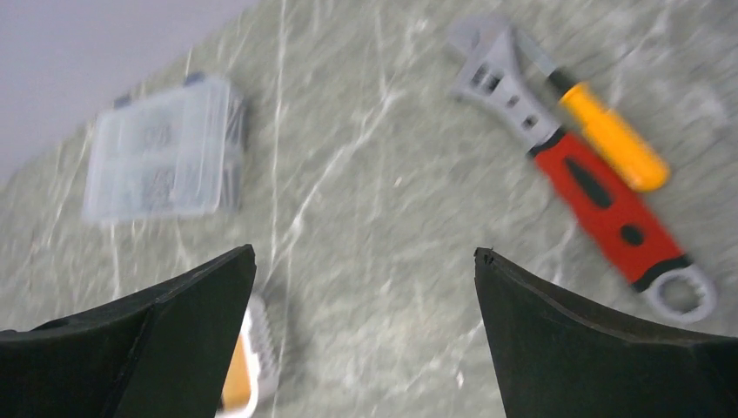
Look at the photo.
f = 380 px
How far apart, point to point, are the point at (443, 227) and the basket at (261, 344) (m)? Number only.
=> 0.178
Looking at this photo, is the basket at (261, 344) or the wrenches at (601, 187) farther from where the picture was taken?
=> basket
The point at (86, 226) is further than the point at (710, 202) by how much (m)? Number only.
=> 0.269
Estimate the camera's range to the point at (684, 53). Give it in m. Number only.
=> 0.242
